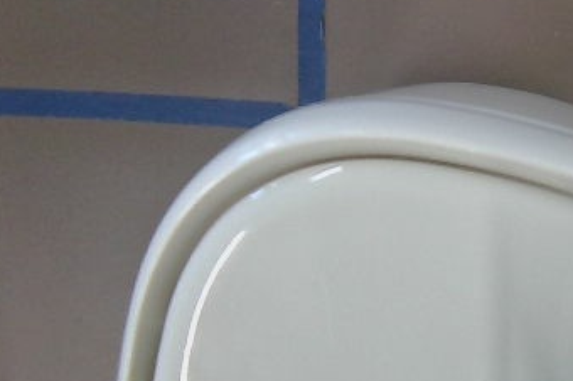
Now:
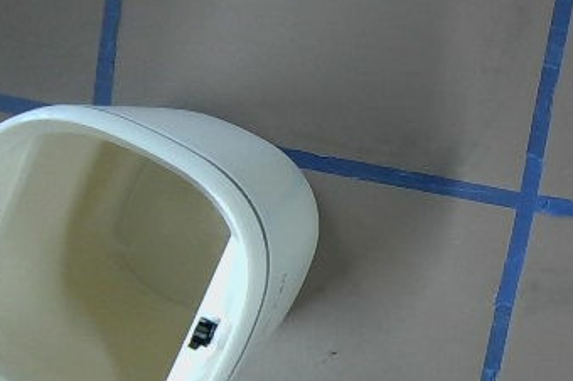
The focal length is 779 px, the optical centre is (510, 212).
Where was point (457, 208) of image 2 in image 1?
out of view
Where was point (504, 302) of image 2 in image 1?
out of view
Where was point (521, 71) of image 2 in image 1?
out of view
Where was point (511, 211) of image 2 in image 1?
out of view
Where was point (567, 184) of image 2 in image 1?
out of view
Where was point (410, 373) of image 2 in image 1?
out of view
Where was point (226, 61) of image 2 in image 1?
out of view
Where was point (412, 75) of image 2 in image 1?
out of view
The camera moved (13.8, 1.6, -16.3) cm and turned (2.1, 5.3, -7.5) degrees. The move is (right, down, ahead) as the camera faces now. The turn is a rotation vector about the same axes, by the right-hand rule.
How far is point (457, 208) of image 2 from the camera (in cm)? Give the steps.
Match in image 1: out of view, so can't triangulate
Depth by eye ≈ 44.2 cm
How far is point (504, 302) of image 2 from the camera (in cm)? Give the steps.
Match in image 1: out of view, so can't triangulate
Depth by eye ≈ 45.0 cm
